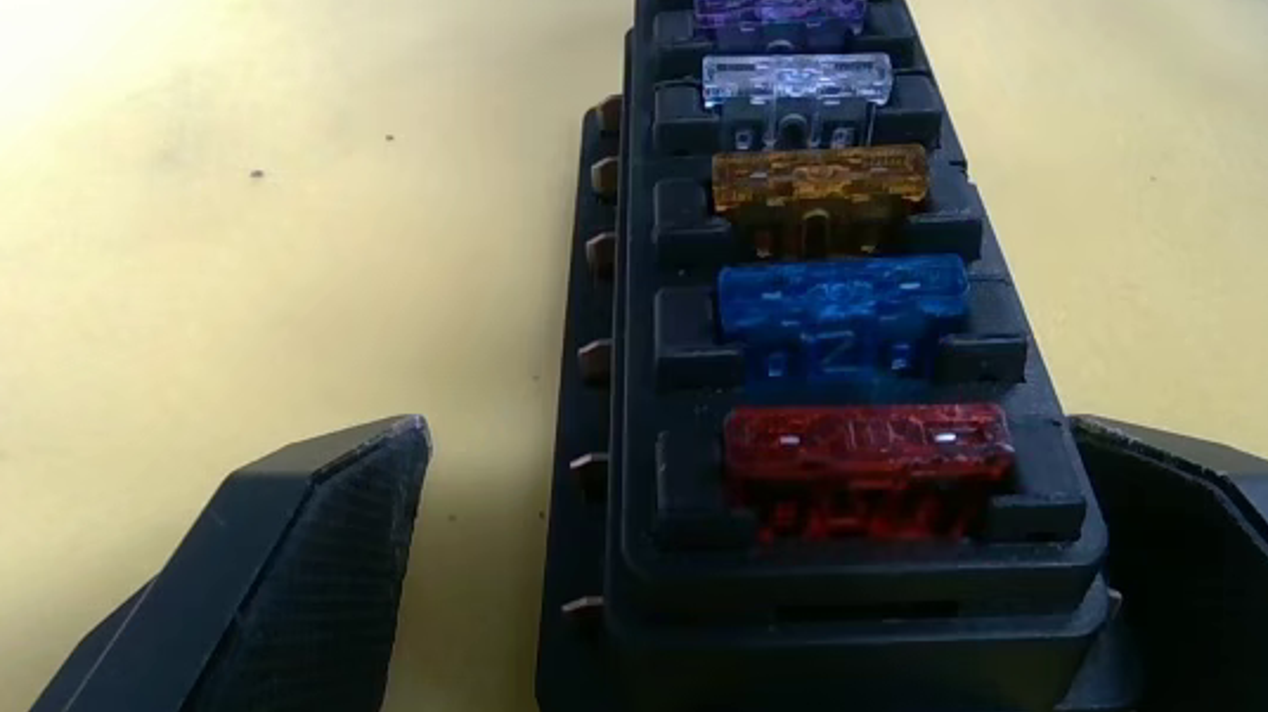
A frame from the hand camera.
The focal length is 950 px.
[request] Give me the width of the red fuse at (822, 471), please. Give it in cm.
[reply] roughly 1.0 cm
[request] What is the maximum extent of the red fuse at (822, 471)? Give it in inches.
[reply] Maybe 0.9 in.
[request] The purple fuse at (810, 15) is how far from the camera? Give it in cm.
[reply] The purple fuse at (810, 15) sits about 12.2 cm away.
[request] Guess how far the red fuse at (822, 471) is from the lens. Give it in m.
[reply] Looks like 0.072 m.
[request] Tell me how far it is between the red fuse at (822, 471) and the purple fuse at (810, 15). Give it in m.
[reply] Best guess: 0.073 m.
